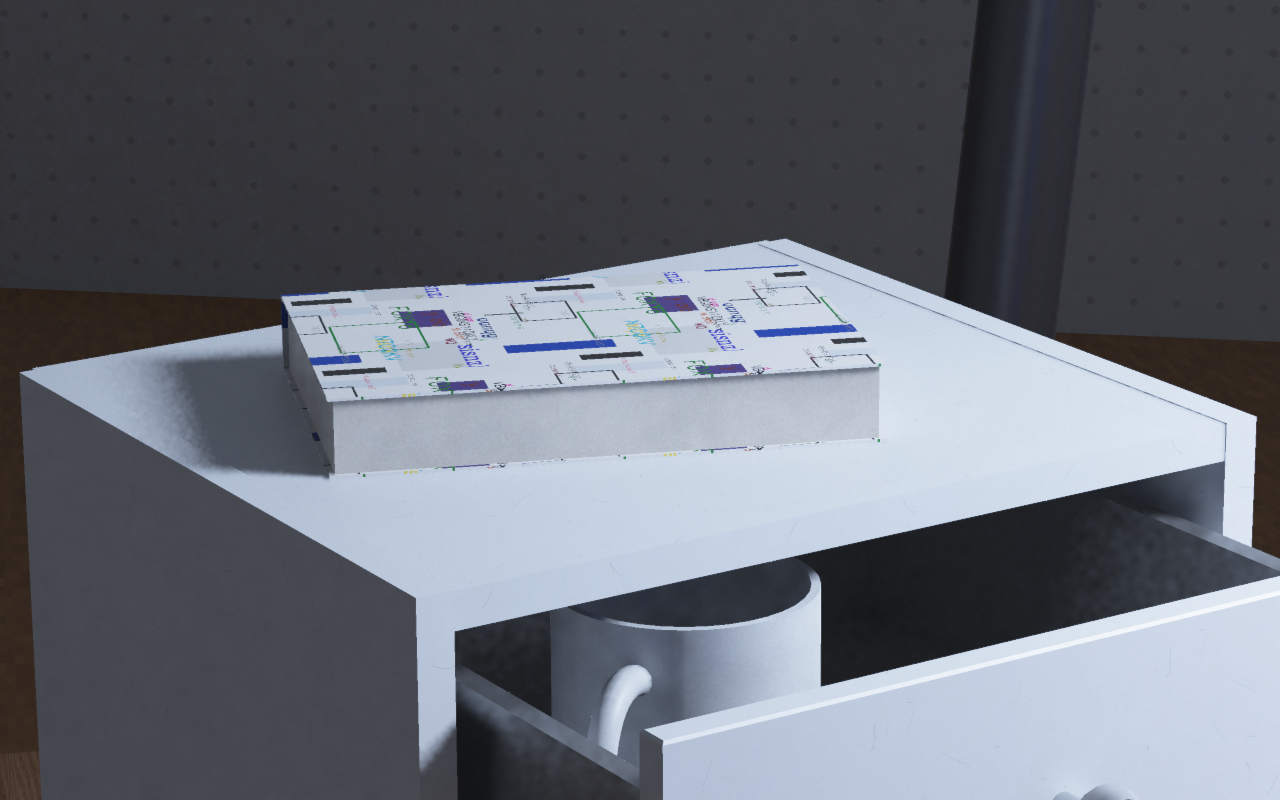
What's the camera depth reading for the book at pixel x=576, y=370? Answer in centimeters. 138 cm
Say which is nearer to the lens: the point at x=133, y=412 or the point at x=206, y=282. the point at x=133, y=412
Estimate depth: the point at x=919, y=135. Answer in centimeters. 533 cm
